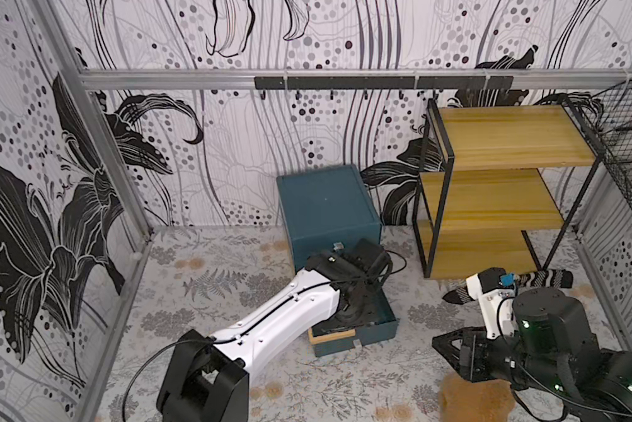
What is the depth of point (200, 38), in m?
0.893
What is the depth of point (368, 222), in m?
0.947
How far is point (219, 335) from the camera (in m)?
0.526
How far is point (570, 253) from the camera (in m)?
1.185
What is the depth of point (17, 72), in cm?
78.5
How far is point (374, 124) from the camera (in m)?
1.048
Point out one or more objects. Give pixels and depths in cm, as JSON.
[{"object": "teal yellow drawer cabinet", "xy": [321, 214], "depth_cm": 95.7}, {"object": "yellow square brooch box", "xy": [318, 334], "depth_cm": 89.7}, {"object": "black white striped sock", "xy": [557, 278], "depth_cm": 110.3}, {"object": "wooden black-framed shelf rack", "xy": [472, 211], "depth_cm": 100.4}]
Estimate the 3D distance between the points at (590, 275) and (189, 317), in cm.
98.7
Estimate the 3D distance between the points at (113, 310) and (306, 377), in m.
0.529
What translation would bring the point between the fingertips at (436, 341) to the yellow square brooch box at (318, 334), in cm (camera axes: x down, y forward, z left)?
1.9, 21.3, 18.5
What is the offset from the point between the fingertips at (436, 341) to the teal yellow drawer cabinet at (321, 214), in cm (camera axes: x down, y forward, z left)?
-22.1, 27.3, 18.3
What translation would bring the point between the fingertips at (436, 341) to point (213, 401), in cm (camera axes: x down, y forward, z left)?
3.4, -19.3, 27.8
